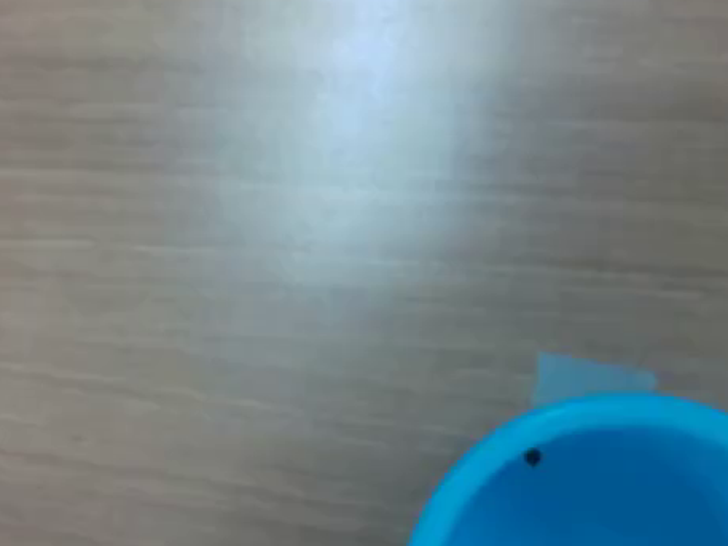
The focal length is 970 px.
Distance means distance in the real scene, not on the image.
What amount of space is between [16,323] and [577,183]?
6.90 inches

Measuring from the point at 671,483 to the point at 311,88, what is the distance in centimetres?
15.4

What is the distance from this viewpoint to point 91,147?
0.994 feet

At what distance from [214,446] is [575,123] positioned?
144 mm

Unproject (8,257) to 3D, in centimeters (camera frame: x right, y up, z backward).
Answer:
(-11.0, 0.5, -30.2)

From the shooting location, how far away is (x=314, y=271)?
293 millimetres

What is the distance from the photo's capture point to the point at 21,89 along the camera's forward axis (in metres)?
0.307

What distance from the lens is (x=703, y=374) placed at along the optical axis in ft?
0.922

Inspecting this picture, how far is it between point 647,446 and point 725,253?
0.063 m

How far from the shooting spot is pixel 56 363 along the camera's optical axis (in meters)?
0.297

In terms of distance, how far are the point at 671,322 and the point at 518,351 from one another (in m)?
0.044

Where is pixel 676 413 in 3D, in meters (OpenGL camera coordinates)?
(0.067, -0.030, -0.210)

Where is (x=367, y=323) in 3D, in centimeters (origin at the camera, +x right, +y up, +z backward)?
(0.1, -1.5, -29.1)

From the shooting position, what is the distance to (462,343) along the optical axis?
0.288 m

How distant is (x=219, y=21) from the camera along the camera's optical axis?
0.303 meters

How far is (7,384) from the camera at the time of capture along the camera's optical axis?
0.978 ft

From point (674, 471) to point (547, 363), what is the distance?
46 mm

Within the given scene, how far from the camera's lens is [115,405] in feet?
0.967
